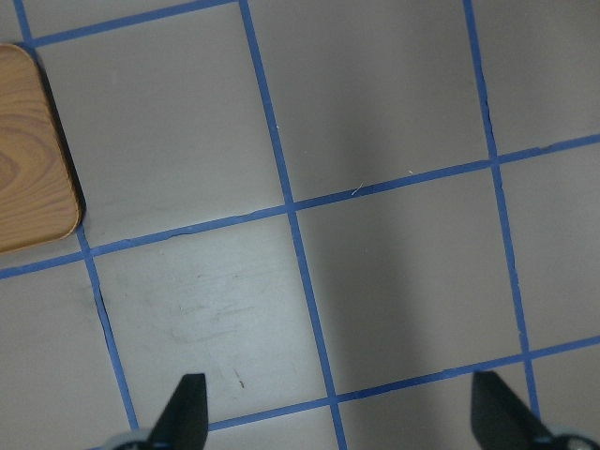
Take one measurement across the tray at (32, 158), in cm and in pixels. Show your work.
Physical span ≈ 19.2 cm
Edges: (43, 70), (43, 243)
Span in the image = 243 - 70 = 173 px
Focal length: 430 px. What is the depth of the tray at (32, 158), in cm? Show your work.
Distance from the camera = focal length * physical span / span in the image = 430 * 19.2 / 173 = 47.7 cm
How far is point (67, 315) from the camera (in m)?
0.506
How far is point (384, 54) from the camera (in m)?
0.483
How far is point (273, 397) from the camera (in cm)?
52.2
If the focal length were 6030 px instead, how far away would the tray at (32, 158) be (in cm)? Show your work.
Distance from the camera = focal length * physical span / span in the image = 6030 * 19.2 / 173 = 669.2 cm
